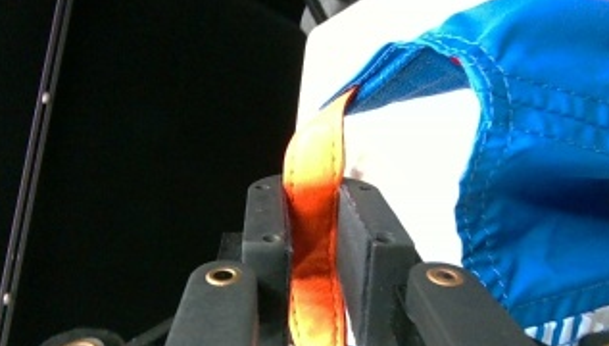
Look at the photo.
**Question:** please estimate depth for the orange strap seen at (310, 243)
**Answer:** 0.1 m

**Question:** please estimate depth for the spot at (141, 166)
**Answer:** 1.3 m

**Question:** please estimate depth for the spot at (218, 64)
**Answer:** 1.5 m

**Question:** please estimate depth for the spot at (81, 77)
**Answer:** 1.2 m

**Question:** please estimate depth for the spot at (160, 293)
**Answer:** 1.3 m

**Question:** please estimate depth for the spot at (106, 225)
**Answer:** 1.2 m

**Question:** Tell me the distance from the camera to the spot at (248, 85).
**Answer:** 1.6 m

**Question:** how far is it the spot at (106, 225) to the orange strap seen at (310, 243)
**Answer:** 1.3 m

